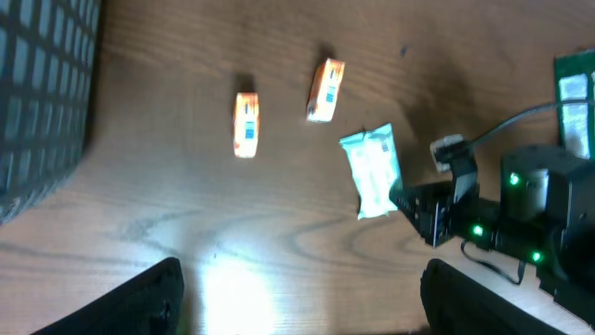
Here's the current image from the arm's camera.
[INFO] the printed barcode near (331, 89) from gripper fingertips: 32.3 cm.
